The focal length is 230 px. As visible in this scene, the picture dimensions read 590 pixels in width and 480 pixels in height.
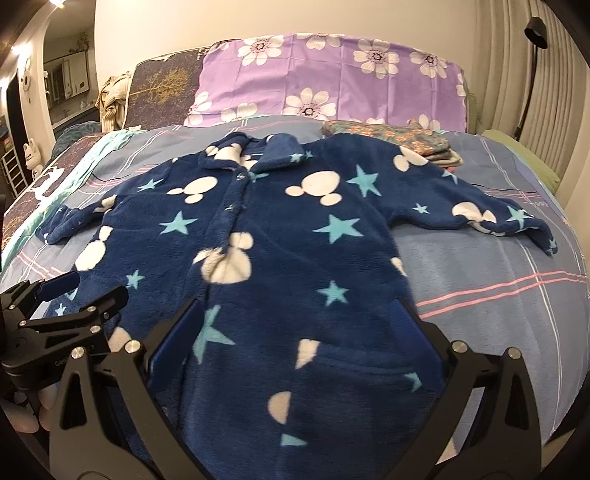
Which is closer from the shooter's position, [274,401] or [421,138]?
[274,401]

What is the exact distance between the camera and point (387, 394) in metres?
0.12

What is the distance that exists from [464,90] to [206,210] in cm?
140.6

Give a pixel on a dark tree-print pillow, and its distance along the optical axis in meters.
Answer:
(162, 88), 0.916 meters

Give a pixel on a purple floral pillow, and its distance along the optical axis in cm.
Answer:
(332,74), 88.1 cm

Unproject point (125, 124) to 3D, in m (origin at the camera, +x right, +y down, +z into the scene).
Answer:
(-1.035, -0.659, 0.962)

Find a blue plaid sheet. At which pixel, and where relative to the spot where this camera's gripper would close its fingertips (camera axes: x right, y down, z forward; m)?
[479, 258], offset (0.250, -0.002, 0.103)

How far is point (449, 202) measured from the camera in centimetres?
30.0

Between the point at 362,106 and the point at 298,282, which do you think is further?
the point at 362,106

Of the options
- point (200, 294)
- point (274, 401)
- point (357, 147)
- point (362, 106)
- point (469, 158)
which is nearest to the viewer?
point (274, 401)

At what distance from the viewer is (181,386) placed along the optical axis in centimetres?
11.8

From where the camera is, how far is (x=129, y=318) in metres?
0.16

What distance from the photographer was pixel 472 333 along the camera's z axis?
0.17 meters

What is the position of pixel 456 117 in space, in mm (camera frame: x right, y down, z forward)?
(851, -616, 858)

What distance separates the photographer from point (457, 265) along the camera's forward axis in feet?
0.75

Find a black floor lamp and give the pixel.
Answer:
(534,27)

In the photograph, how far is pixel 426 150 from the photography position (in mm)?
337

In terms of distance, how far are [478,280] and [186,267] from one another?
34.2cm

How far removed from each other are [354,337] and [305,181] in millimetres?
256

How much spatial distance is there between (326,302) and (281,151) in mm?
295

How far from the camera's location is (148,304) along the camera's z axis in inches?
6.86
